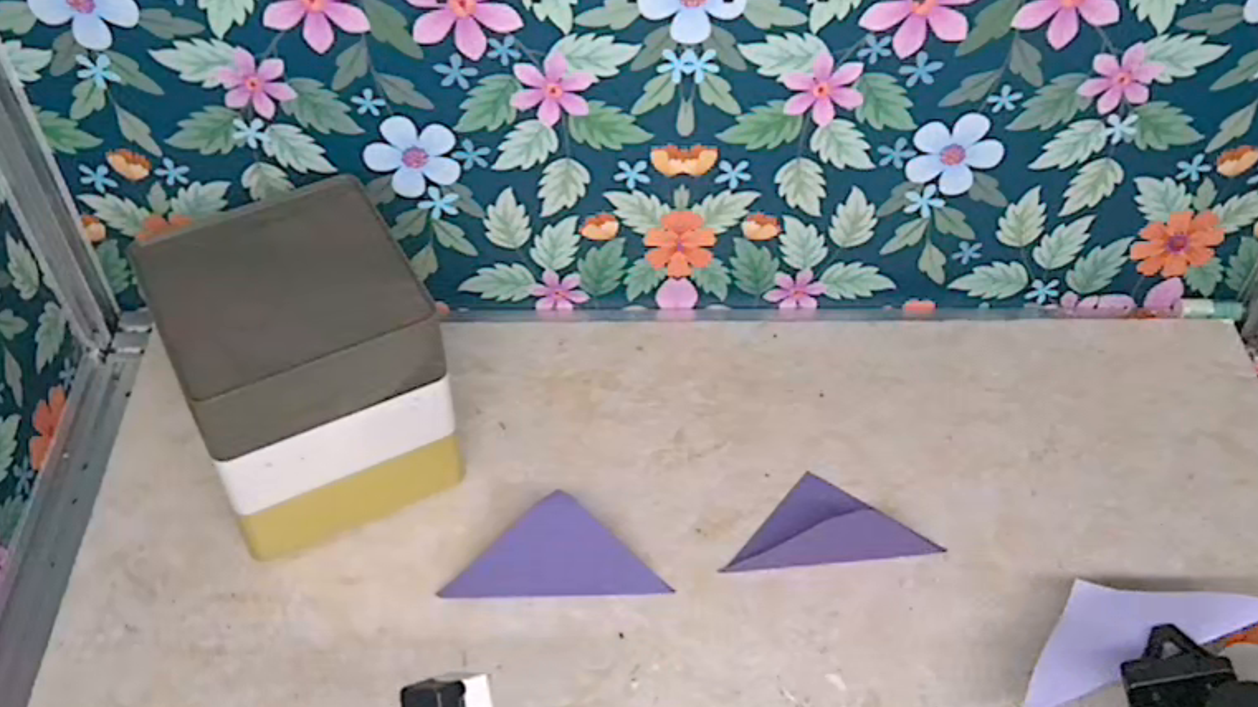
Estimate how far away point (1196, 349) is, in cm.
121.6
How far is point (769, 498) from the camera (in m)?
1.092
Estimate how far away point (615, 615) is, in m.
1.016
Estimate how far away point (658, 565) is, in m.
1.044
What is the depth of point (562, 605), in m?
1.016
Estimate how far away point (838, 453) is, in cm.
112.5
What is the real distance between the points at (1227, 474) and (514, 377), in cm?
67.2
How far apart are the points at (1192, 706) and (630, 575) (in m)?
0.452
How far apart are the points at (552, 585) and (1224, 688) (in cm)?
52.0
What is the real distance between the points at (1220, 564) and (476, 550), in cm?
64.2
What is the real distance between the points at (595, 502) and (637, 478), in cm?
4.6
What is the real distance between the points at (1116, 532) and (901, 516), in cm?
19.1
